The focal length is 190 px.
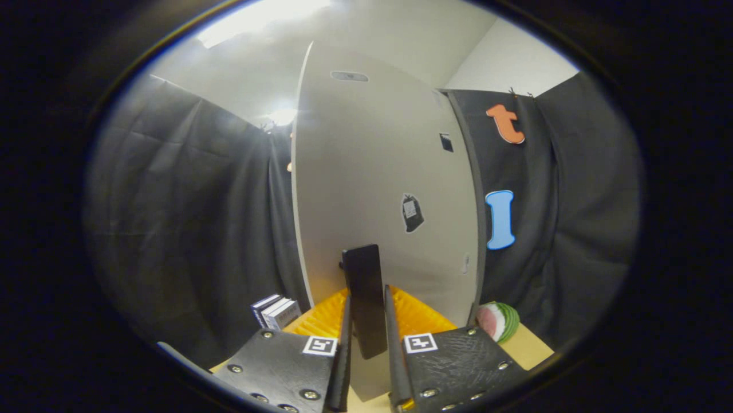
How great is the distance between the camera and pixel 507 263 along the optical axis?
57.3 centimetres

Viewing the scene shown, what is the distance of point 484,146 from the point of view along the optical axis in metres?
0.558
